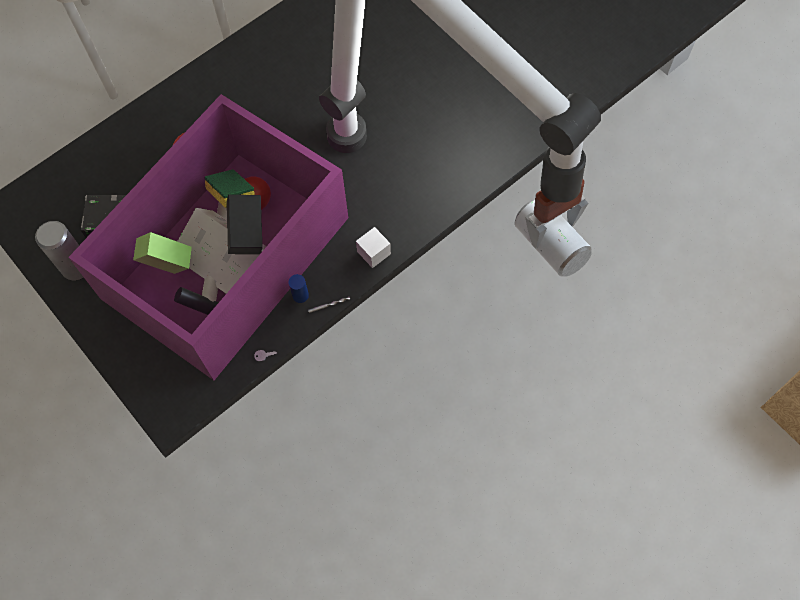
The Euclidean distance from the sponge at pixel (227, 185) to pixel (799, 390) measures 5 feet.
The Euclidean distance from pixel (371, 519) to the can at pixel (557, 243) measures 4 feet.
The Euclidean distance from pixel (292, 363) to the block at pixel (162, 253) measures 3 feet.
